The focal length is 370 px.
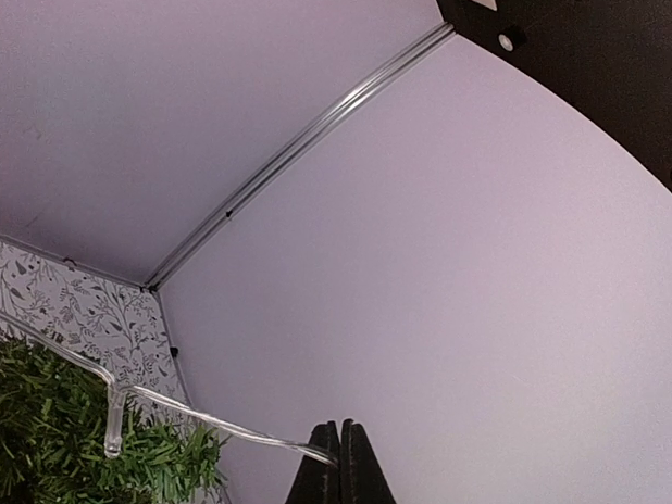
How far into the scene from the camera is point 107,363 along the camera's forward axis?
1.893 feet

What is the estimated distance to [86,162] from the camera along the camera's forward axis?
0.563m

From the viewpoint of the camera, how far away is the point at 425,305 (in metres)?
0.563

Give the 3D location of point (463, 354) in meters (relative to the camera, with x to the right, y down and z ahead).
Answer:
(0.189, 0.152, 0.513)

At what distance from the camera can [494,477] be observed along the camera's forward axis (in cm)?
43.0

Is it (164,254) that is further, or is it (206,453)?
(164,254)

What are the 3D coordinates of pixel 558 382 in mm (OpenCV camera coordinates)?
(311, 184, 433)

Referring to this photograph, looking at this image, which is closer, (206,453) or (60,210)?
(206,453)

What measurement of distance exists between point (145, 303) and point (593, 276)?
2.900 feet

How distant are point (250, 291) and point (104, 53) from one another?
20.50 inches

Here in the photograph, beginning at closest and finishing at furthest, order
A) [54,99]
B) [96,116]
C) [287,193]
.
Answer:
1. [54,99]
2. [96,116]
3. [287,193]

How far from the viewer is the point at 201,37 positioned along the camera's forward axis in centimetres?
51.2

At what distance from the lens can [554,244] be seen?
0.491 metres

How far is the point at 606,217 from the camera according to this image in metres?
0.456

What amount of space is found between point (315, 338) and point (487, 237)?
1.095ft

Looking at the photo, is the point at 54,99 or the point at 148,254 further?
the point at 148,254

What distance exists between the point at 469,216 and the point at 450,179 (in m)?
0.077

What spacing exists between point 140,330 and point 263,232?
0.345 meters

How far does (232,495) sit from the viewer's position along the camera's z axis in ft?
1.963

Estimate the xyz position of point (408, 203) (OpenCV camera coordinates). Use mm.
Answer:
(125, -84, 631)

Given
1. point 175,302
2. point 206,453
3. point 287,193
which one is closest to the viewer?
point 206,453

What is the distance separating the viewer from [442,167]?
61.9 cm

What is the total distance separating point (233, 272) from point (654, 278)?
772 mm
